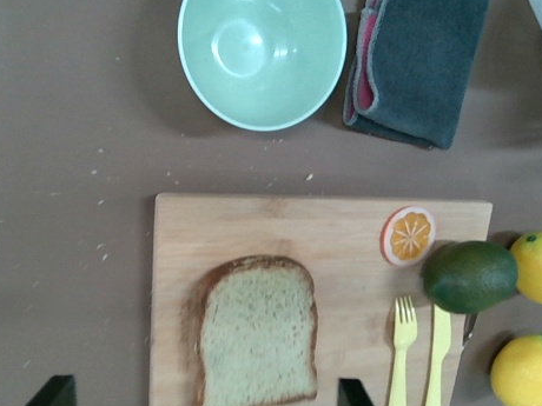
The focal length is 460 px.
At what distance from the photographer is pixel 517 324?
53.6 cm

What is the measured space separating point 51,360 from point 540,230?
1.675ft

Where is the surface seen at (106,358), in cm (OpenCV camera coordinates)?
(-14.1, 13.3, 37.5)

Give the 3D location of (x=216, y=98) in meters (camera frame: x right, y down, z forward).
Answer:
(-0.040, -0.075, 0.328)

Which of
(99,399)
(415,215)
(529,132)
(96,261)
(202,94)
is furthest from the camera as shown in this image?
(529,132)

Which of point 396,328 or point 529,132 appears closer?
point 396,328

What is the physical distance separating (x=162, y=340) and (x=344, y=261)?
177 mm

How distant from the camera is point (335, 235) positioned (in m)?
0.411

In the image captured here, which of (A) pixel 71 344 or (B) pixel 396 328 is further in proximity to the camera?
(B) pixel 396 328

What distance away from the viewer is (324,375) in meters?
0.444

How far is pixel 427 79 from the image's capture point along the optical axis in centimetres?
40.5

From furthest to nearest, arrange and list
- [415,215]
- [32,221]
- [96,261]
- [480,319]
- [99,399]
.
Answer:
[480,319] → [415,215] → [99,399] → [96,261] → [32,221]

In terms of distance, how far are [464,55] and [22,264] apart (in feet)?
1.333

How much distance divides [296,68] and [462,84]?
0.538 feet

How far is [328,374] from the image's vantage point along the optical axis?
444mm

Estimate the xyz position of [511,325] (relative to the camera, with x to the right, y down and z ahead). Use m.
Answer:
(0.276, 0.141, 0.533)

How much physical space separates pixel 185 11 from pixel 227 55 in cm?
5.6

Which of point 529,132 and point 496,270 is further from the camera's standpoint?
point 529,132

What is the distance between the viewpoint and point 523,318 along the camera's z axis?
537 mm

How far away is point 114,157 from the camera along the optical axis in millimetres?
344

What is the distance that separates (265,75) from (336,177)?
4.50 inches

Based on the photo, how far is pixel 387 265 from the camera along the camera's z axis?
43.6cm

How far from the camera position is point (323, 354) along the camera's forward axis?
0.437 meters
